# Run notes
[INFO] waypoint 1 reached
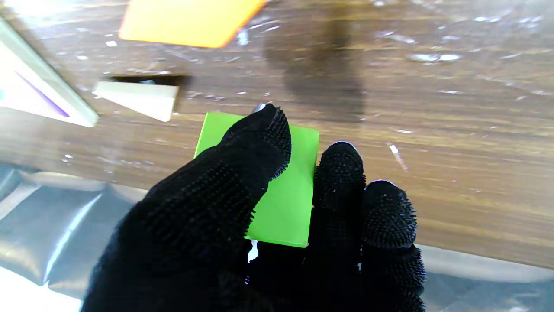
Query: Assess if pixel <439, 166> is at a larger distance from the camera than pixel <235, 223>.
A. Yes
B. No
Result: A
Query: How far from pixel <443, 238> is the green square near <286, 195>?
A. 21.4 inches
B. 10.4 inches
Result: B
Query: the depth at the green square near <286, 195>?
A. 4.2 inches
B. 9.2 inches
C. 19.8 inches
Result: A
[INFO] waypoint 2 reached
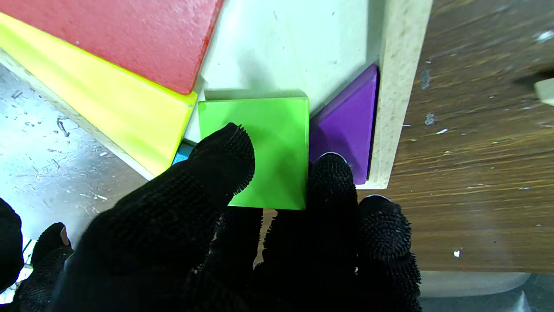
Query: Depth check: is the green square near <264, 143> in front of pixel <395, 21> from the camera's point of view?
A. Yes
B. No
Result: B
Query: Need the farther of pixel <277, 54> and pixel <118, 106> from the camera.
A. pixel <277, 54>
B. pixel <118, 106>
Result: B
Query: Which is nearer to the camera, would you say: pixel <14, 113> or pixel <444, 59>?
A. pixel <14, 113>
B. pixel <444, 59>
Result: B
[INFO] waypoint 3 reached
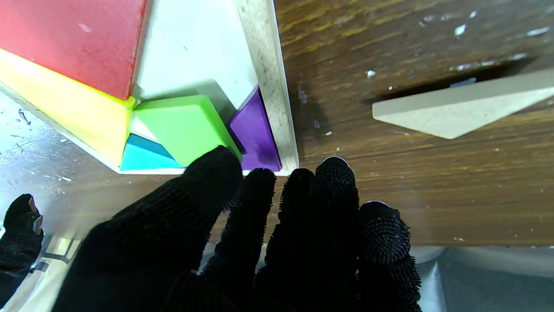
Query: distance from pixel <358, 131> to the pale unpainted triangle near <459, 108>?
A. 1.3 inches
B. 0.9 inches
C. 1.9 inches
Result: C
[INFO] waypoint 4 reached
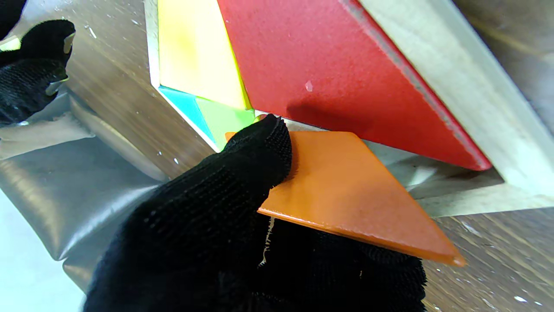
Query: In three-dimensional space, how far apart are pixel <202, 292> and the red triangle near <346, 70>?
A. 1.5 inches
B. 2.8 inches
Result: B
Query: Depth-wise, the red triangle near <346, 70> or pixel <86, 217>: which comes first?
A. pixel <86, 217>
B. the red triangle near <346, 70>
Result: B
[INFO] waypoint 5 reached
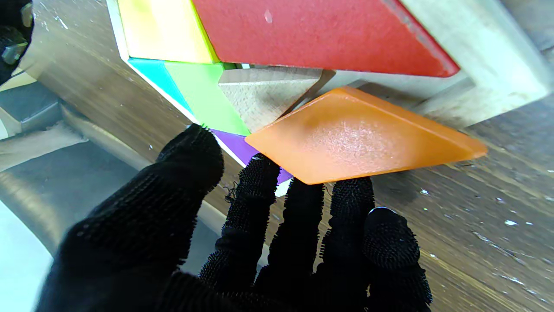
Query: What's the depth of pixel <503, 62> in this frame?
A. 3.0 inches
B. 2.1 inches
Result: B
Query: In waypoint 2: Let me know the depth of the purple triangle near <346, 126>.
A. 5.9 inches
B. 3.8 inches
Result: B
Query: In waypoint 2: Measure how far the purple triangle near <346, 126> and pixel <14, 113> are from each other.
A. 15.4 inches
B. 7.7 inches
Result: B
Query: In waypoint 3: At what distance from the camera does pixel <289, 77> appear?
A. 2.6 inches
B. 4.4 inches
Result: B
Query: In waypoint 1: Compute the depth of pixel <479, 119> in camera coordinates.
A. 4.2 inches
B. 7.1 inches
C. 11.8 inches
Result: A
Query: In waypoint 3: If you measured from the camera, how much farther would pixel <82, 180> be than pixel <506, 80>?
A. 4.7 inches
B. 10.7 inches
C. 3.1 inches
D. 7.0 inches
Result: D
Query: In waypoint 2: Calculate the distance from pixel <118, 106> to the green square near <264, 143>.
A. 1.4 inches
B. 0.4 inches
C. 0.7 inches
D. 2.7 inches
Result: D
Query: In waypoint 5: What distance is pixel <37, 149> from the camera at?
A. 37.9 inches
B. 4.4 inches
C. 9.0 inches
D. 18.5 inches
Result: D
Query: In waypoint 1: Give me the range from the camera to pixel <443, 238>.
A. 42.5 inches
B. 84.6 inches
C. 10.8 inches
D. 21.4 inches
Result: C
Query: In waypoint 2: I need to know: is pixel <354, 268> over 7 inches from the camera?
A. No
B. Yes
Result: A
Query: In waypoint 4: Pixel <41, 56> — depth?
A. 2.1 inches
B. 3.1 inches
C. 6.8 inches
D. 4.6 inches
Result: D
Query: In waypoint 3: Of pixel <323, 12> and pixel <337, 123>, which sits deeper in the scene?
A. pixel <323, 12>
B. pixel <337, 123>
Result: B
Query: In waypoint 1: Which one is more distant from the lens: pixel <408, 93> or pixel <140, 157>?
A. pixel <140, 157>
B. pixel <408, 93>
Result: A
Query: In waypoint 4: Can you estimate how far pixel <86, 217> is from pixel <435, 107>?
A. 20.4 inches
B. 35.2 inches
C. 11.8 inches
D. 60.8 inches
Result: A
